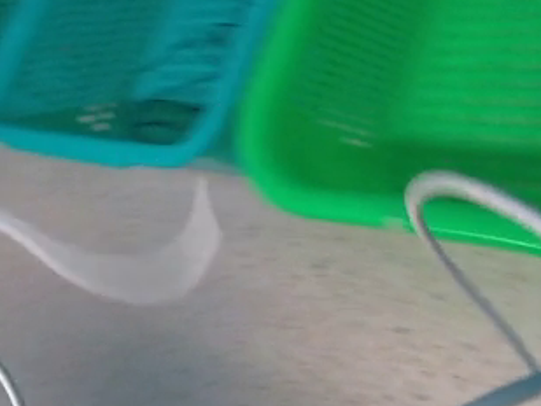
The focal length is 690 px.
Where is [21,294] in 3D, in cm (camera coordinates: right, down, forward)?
(-20.9, 7.8, 58.5)

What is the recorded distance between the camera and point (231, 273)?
45.6 cm

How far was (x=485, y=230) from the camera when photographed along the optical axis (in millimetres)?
255

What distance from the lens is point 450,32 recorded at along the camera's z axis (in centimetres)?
42.5

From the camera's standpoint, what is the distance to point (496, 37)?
0.403m

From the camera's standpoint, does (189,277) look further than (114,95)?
No

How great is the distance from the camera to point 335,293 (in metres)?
0.402

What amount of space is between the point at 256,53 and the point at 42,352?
1.011ft

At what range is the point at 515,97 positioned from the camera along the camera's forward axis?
380 millimetres

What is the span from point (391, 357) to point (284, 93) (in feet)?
0.502

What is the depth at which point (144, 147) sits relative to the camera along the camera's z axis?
0.387 m

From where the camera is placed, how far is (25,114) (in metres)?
0.542

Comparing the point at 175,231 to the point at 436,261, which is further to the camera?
the point at 175,231

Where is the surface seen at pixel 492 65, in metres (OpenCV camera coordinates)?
(0.130, -0.080, 0.397)

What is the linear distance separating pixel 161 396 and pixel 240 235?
0.118 meters

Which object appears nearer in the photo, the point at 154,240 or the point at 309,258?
the point at 309,258

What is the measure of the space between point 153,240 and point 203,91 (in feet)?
0.404
